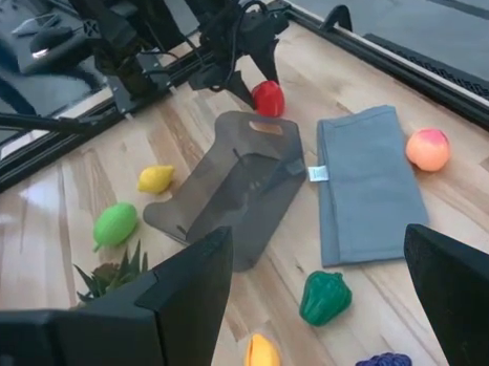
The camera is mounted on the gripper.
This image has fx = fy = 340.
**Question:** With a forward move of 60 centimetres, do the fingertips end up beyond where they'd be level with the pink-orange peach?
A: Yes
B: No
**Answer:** A

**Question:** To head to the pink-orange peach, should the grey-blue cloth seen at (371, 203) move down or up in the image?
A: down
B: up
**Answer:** B

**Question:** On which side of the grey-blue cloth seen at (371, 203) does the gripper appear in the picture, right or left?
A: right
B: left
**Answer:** B

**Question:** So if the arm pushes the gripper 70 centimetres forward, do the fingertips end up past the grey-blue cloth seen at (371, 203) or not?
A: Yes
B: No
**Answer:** A

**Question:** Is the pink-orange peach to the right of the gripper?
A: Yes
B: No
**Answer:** A

